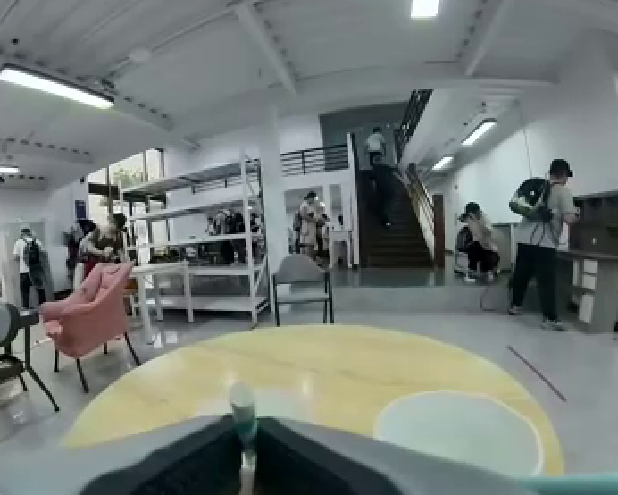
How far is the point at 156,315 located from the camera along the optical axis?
11.119 ft

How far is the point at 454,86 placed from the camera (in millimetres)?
3221

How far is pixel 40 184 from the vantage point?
13.507ft

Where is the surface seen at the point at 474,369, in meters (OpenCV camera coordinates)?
(0.272, 0.181, 0.392)

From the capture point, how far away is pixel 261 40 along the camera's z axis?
7.365ft

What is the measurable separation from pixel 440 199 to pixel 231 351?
17.451ft

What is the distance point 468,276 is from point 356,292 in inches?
67.33

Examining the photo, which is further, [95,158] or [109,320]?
[95,158]

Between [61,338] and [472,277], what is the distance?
4743 mm

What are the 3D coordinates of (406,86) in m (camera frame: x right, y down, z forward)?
(1.278, -2.010, 3.274)

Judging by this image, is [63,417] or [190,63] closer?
[63,417]

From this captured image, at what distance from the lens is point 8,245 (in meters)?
3.52

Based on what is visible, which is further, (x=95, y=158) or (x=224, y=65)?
(x=95, y=158)

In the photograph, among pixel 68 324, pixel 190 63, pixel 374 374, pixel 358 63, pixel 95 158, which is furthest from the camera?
pixel 95 158

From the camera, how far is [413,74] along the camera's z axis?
10.455 ft

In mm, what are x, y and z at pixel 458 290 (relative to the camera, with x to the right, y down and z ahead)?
(1886, 488, 3324)

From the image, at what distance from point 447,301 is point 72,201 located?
774.0 centimetres

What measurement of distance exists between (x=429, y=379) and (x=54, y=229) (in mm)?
7090

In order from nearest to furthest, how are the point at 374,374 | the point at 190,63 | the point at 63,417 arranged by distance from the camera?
1. the point at 374,374
2. the point at 63,417
3. the point at 190,63

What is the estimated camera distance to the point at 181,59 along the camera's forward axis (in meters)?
2.51

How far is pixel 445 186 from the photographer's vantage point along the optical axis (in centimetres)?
690.2

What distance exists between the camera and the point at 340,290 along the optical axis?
359.9cm

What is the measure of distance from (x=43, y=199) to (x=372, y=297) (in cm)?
703.2
